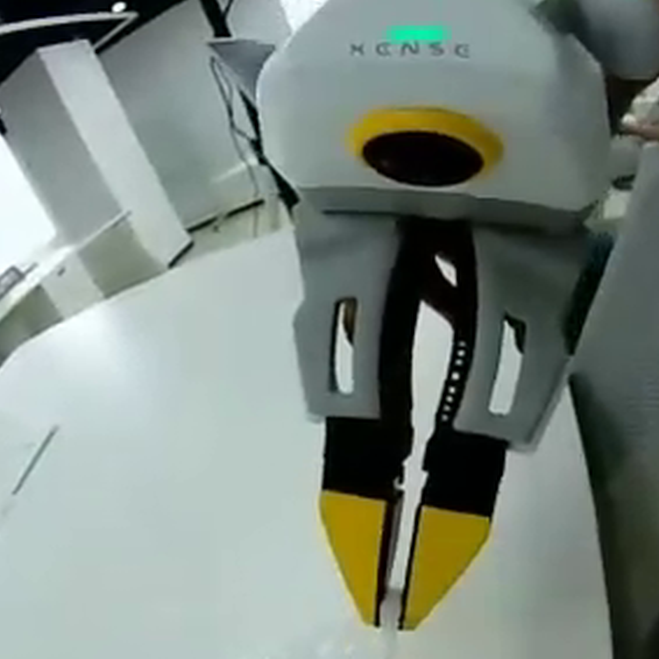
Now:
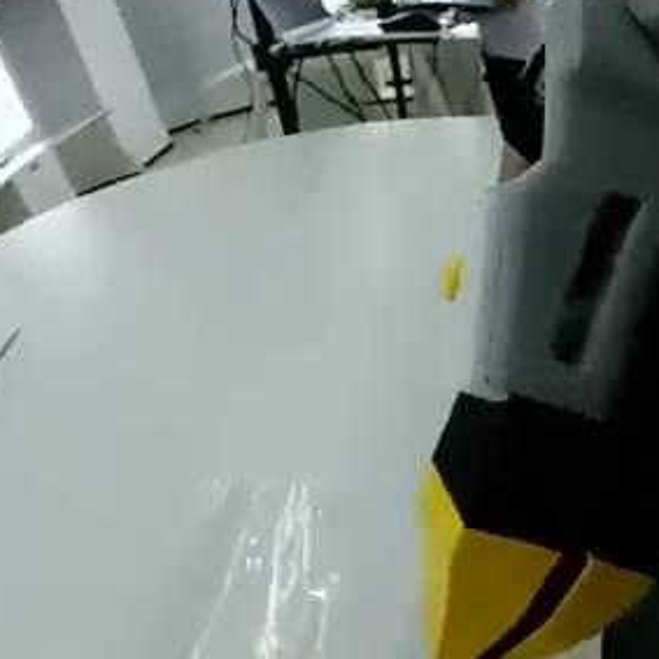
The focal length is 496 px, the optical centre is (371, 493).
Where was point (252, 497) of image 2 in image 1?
[272, 561]
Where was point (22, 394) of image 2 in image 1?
[59, 485]
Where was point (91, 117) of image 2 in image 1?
[112, 220]
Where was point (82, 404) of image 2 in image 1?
[115, 490]
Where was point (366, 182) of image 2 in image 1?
hidden
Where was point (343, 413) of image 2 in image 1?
hidden
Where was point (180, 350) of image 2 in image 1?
[204, 434]
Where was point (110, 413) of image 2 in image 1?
[141, 496]
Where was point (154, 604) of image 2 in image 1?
out of view
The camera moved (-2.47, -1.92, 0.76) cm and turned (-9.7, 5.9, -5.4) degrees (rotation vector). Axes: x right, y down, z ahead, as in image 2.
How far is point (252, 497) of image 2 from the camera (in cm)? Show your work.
Same point in image 1: (272, 561)
Lens distortion: small
Corrected for the turn = (272, 561) rotated by (9.7, -5.9, 5.4) degrees = (216, 465)
Shift in x = 216 - 252 = -36 px
Pixels from centre = 216 - 371 = -155 px
Depth = (focal length * move right - pixels from centre * move ahead) / shift = (496 * (-2.47) - (-155) * 0.76) / (-36) = (-1225.12 - (-117.8)) / (-36) = -1107.32 / (-36) = 30.8 cm
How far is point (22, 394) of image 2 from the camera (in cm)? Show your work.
Same point in image 1: (59, 485)
Lens distortion: too large to triangulate
Estimated depth ≈ 47.6 cm
